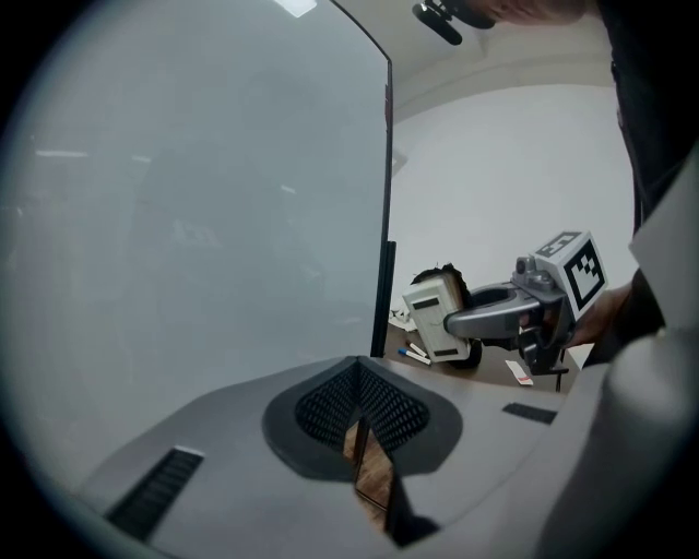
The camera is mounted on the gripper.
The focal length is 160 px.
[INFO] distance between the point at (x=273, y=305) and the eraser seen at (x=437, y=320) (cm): 18.2
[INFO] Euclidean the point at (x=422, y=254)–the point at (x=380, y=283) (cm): 101.1
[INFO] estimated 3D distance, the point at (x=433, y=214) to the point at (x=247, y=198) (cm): 127.7
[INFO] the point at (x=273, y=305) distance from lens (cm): 16.4
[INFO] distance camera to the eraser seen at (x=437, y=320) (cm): 17.3
